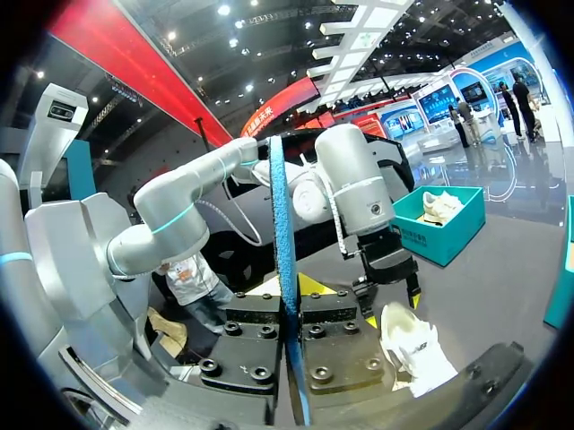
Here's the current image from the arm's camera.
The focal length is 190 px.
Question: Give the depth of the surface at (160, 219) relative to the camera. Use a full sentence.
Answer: Looking through the camera, the surface at (160, 219) is about 32 centimetres away.

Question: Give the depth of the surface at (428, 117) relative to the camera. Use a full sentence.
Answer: Looking through the camera, the surface at (428, 117) is about 529 centimetres away.

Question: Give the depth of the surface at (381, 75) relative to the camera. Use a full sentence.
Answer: Looking through the camera, the surface at (381, 75) is about 548 centimetres away.

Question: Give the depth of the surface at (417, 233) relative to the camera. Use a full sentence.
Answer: Looking through the camera, the surface at (417, 233) is about 52 centimetres away.

